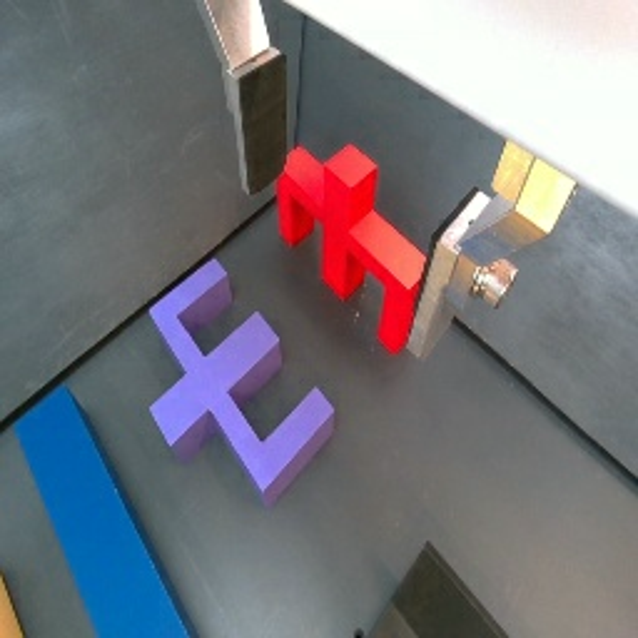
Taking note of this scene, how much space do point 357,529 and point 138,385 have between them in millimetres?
198

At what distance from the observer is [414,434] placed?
12.01 inches

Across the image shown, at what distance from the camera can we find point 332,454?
0.299 metres

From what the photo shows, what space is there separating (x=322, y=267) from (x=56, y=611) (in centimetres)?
27.8

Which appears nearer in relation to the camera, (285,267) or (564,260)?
(564,260)

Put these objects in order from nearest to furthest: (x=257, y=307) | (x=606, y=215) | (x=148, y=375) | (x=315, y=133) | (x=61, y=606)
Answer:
(x=61, y=606)
(x=606, y=215)
(x=148, y=375)
(x=257, y=307)
(x=315, y=133)

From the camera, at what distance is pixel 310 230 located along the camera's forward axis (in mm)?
404

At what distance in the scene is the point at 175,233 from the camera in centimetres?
36.8

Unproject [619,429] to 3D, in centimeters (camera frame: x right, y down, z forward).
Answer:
(22.9, 6.0, 28.7)

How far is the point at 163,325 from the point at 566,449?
0.327m

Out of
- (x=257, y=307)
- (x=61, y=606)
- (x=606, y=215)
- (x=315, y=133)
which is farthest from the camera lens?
(x=315, y=133)

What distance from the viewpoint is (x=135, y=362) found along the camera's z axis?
33.7 centimetres

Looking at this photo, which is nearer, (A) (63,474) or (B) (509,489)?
(A) (63,474)

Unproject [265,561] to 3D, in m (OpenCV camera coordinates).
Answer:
(-0.031, 0.123, 0.264)

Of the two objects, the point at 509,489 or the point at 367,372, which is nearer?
the point at 509,489

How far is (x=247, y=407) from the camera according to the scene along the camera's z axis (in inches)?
12.50

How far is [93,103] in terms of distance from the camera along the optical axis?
0.326 m

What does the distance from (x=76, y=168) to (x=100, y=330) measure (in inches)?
4.07

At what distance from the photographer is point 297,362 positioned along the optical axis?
33.7cm

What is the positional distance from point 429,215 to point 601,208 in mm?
130

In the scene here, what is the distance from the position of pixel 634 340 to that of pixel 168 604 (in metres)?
0.337

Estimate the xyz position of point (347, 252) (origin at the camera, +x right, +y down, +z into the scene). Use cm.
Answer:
(3.0, -4.4, 33.0)

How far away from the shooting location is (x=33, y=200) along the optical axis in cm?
30.7
